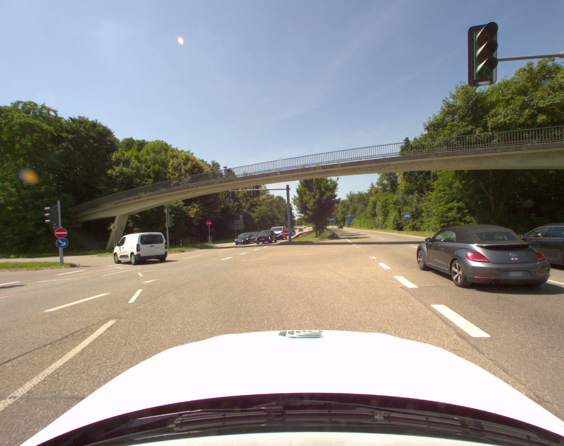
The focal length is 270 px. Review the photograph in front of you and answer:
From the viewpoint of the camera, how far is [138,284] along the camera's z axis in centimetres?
860

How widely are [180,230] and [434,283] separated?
3991cm

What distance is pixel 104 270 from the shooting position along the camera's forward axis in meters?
14.4

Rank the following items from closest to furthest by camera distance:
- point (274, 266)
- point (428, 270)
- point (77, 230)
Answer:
1. point (428, 270)
2. point (274, 266)
3. point (77, 230)

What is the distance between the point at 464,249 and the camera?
6.28m

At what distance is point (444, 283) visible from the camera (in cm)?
677

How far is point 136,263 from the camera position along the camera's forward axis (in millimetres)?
15398

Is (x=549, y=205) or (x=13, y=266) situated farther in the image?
(x=549, y=205)

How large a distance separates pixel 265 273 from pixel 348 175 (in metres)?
15.8

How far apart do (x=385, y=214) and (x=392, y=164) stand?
114ft

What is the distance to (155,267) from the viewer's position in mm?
13986

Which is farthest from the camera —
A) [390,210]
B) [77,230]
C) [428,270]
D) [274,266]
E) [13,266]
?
[390,210]

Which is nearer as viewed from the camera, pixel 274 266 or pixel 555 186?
pixel 274 266

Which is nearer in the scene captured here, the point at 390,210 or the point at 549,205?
the point at 549,205

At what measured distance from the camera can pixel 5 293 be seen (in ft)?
30.6

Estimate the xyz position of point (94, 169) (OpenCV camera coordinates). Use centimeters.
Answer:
(-2685, -761, 4106)

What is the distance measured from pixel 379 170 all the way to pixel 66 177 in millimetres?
44240

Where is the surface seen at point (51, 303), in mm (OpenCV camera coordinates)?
(-5520, 1915, 6883)

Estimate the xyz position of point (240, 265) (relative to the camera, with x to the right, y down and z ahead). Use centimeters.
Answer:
(-178, 181, 1194)

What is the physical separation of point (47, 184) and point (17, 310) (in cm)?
3799

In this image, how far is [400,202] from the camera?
41.3m

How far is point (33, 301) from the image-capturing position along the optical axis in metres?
7.43

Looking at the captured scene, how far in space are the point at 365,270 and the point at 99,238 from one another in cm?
4180
